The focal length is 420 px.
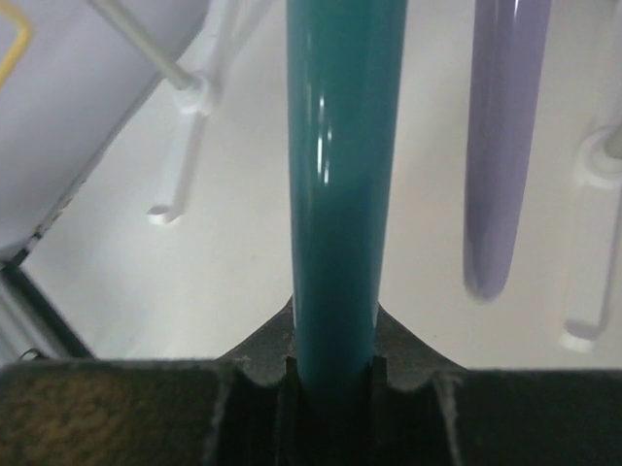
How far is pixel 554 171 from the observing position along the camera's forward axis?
418 mm

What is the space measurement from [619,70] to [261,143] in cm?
40.9

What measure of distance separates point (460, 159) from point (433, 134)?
4.4cm

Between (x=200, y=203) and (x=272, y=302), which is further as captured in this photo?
(x=200, y=203)

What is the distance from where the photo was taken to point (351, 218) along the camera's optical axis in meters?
0.065

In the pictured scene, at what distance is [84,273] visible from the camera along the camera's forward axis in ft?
1.957

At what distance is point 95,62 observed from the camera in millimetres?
623

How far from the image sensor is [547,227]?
407 mm

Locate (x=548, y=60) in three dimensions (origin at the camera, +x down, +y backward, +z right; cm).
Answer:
(-19.2, -44.7, 26.5)

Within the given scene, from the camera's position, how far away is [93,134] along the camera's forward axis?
68.5cm

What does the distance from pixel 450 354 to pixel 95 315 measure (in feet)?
1.490

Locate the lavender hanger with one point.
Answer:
(503,146)

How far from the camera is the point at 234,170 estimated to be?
0.552 m

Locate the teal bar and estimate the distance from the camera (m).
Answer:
[343, 146], 0.061 m

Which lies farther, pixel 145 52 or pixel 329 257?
pixel 145 52

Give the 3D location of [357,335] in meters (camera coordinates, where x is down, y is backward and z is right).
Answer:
(0.018, -0.073, 0.008)

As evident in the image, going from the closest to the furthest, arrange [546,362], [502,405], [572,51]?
[502,405]
[546,362]
[572,51]

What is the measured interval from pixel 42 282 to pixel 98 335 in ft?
0.443

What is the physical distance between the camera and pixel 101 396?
0.033 metres
